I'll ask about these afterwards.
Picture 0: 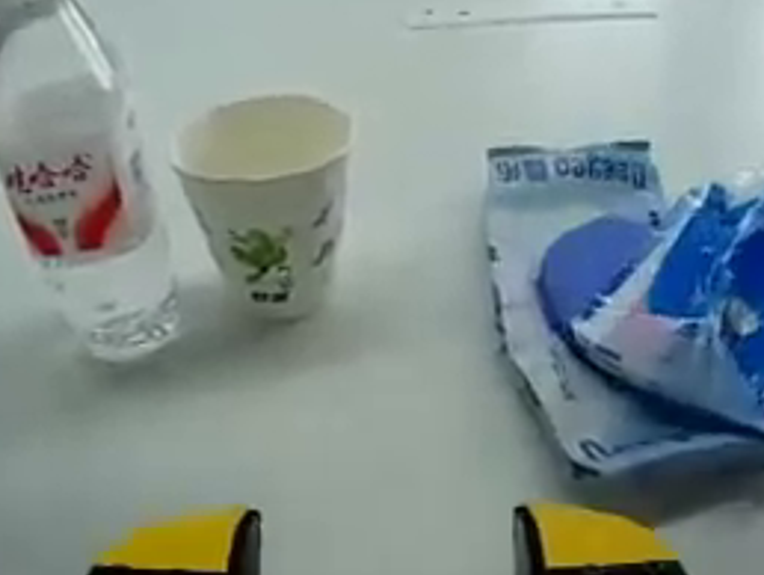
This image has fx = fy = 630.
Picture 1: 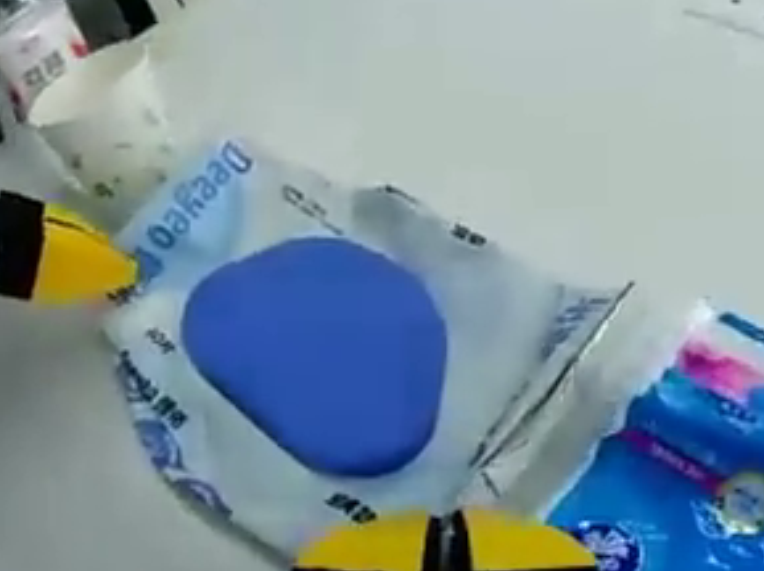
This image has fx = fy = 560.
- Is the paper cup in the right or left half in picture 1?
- Left
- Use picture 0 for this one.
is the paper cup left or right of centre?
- Left
